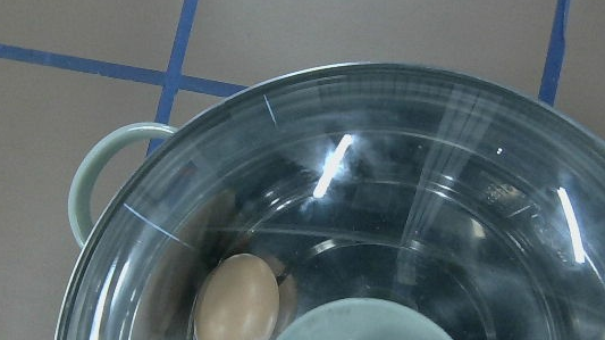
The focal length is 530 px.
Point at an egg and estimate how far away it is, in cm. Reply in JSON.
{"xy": [238, 300], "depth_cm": 26.6}
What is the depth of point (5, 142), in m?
0.38
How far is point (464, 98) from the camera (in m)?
0.20
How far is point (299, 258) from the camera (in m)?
0.29
